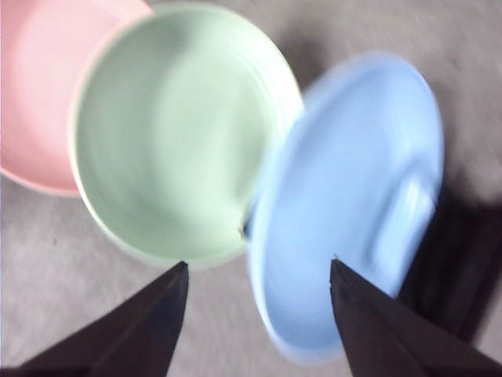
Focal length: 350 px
Question: Tell me the gap between the fingertips and the pink plate at x=51, y=37. A rough figure will do.
Answer: Approx. 344mm.

Question: The gripper must shift which way to line up with the blue plate at x=349, y=192, left or right?
Answer: Right.

Question: How far does the arm still need to advance before the fingertips are even with the blue plate at x=349, y=192? A rough figure will do.
Answer: Approx. 140mm.

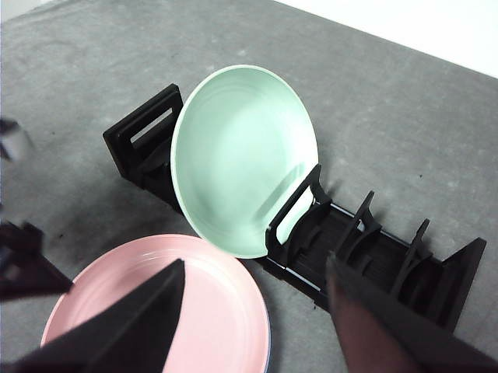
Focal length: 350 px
Question: Tell me the gap between the fingertips and the pink plate at x=222, y=336. A rough figure will do.
Answer: Approx. 254mm.

Question: The gripper must shift which way to line up with the green plate at x=244, y=151, left or right?
Answer: Left.

Question: How far does the arm still need to advance before the fingertips are even with the green plate at x=244, y=151? A rough figure will do.
Answer: Approx. 271mm.

